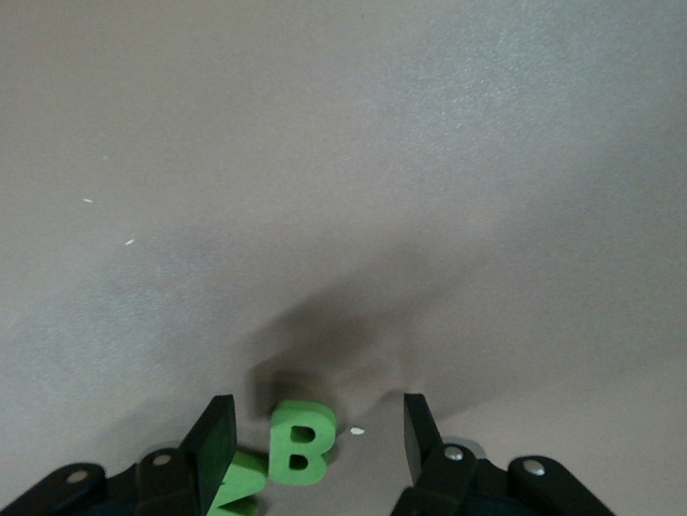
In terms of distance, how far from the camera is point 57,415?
0.166 m

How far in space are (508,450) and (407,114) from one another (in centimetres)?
13.3

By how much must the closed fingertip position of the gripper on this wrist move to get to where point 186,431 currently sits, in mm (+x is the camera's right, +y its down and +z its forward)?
(-53, 9, 1)

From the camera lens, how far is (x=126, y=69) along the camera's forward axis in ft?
0.488

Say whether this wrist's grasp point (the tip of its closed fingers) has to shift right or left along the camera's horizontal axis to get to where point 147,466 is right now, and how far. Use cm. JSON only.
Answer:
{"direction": "left", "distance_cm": 4.1}

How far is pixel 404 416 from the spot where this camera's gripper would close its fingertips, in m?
0.033

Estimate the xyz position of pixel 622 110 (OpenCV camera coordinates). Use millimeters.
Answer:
(97, -52, 144)

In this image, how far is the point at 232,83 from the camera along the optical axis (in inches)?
5.83

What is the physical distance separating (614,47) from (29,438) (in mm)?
267

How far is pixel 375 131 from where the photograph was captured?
148 mm

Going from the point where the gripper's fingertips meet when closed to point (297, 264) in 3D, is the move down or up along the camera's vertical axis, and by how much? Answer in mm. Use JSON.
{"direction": "up", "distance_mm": 58}

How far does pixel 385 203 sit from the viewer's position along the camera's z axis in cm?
15.1

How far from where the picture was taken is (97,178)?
154 mm

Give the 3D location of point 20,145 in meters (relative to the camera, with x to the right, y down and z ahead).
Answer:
(-0.121, -0.043, 0.154)

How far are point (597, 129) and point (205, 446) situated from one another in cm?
16.7

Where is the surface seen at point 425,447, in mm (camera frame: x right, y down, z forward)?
(23, 53, 118)

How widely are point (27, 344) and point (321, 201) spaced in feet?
0.427

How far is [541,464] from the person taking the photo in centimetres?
10.2

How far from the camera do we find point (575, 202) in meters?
0.149

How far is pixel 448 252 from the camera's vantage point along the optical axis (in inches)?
6.00

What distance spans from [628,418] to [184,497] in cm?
15.9

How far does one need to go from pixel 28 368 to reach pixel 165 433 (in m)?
0.061
